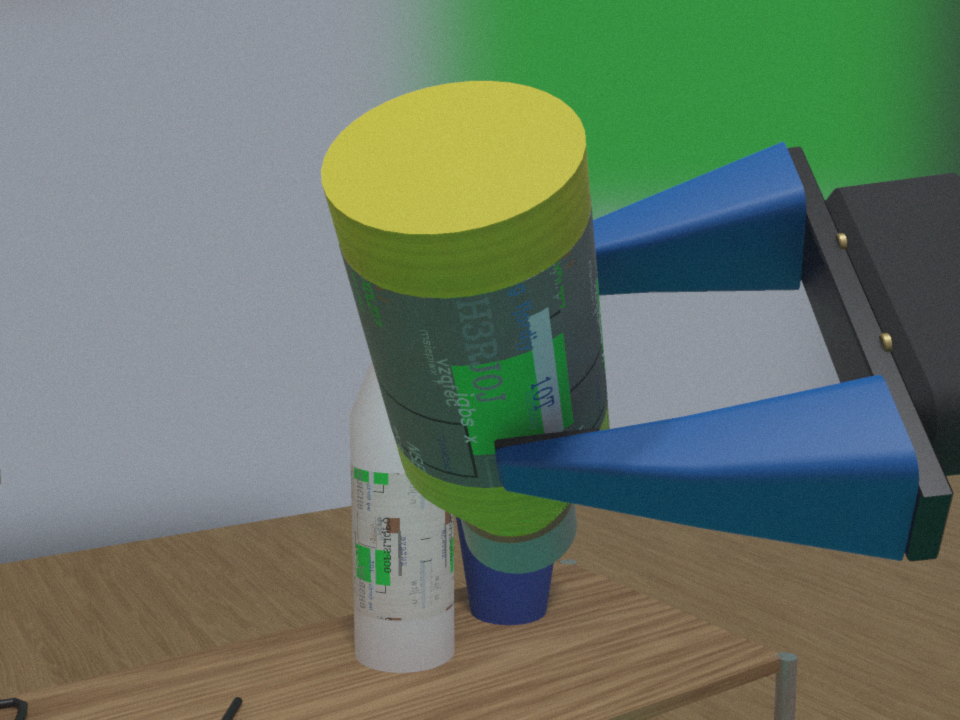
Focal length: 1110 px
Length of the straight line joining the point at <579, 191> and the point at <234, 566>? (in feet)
12.5
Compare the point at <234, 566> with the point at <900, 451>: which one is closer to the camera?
point at <900, 451>
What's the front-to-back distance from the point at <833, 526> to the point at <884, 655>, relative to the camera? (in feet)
9.4
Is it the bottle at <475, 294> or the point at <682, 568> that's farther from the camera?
point at <682, 568>
